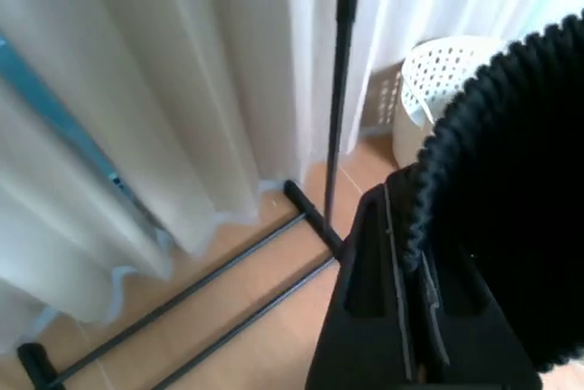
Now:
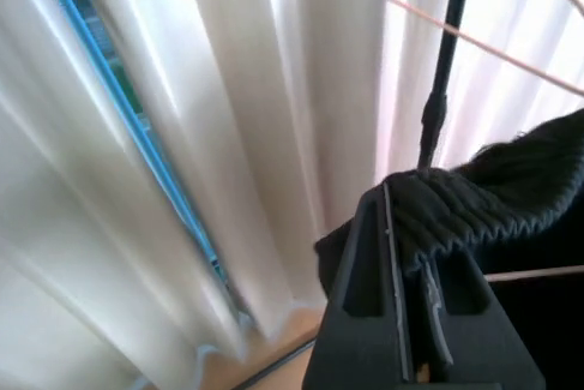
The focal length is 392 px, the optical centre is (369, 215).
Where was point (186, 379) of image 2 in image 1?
[104, 304]
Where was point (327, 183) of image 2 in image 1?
[238, 77]
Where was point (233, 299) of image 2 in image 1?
[144, 215]
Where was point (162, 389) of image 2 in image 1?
[77, 316]
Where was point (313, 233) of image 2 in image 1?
[227, 137]
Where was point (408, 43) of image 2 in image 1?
out of view
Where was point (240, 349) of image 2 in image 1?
[161, 267]
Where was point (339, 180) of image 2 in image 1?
[252, 74]
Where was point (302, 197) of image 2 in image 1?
[206, 93]
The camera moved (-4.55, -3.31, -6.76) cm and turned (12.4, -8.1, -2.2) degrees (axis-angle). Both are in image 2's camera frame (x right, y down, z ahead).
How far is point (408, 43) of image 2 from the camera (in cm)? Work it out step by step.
In image 1: out of view, so can't triangulate
Depth by eye ~ 76.8 cm
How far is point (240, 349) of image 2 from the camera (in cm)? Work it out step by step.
In image 1: (161, 267)
Lens distortion: small
With the camera's turn undone = (161, 267) rotated by (-12.4, 8.1, 2.2) degrees = (216, 344)
Disparity in x = 216 - 240 = -24 px
Pixels from centre = 216 - 369 = -153 px
Depth = (focal length * move right - pixels from centre * move ahead) / disparity = (392 * (-4.55) - (-153) * (-6.76)) / (-24) = (-1783.6 - 1034.28) / (-24) = -2817.88 / (-24) = 117.4 cm
